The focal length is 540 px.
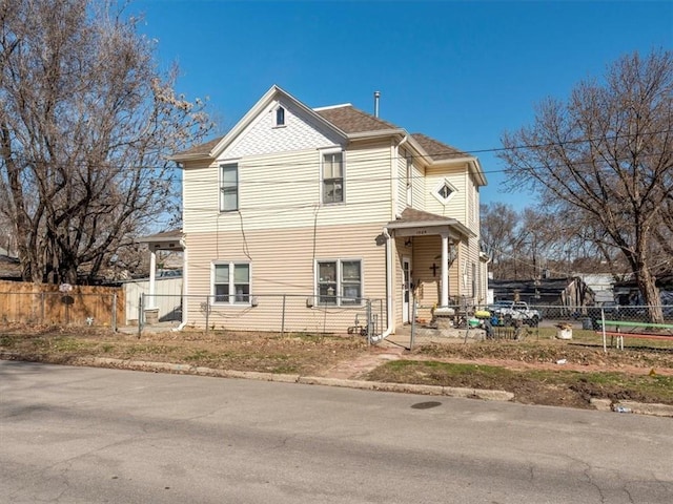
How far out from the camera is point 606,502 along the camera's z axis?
14.6 ft

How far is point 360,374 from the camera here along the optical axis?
10430 millimetres

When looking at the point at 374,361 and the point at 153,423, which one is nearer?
the point at 153,423

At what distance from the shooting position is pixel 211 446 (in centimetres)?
595

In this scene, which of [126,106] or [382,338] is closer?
[382,338]

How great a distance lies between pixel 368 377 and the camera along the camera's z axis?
10.1m

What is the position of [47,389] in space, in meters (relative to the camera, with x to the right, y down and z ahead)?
(-5.01, 2.38, 9.37)

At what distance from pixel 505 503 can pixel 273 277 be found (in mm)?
14003

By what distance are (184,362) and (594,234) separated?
23834 millimetres

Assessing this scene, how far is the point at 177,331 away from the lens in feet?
57.7

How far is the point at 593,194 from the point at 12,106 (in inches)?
1014

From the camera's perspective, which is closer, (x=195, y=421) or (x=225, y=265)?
(x=195, y=421)

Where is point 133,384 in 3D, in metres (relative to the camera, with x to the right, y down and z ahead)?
(-3.71, 2.43, 9.85)

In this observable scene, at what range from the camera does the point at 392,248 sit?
16500mm

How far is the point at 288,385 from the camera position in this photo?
9.87 meters

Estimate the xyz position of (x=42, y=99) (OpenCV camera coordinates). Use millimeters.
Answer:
(-11746, -6115, 21578)

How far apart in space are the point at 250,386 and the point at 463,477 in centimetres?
543

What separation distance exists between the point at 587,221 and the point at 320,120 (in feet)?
54.3

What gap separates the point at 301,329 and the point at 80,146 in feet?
40.3

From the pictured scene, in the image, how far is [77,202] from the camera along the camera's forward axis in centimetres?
2441

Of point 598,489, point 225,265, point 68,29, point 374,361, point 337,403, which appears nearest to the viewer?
point 598,489

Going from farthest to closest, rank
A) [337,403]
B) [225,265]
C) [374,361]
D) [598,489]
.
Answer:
[225,265], [374,361], [337,403], [598,489]

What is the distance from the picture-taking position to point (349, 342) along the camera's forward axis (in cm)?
1430
